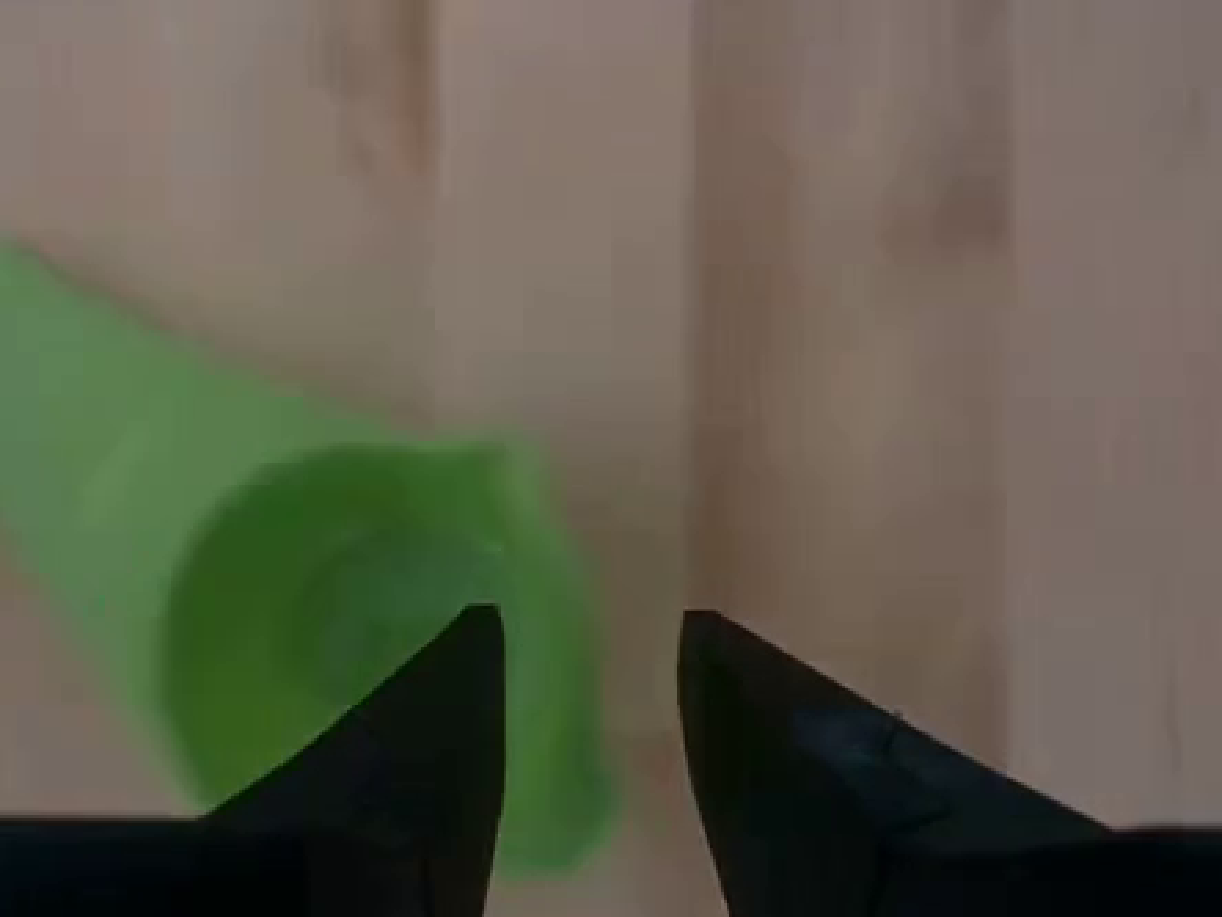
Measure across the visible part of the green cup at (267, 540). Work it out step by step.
Physical span: about 5.4 cm
Endpoints: (176, 763), (323, 404)
Span in the image = sqrt((323 - 176)^2 + (763 - 404)^2) = 388 px
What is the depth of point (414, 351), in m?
0.15
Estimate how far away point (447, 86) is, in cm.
14.8
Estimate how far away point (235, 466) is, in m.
0.12
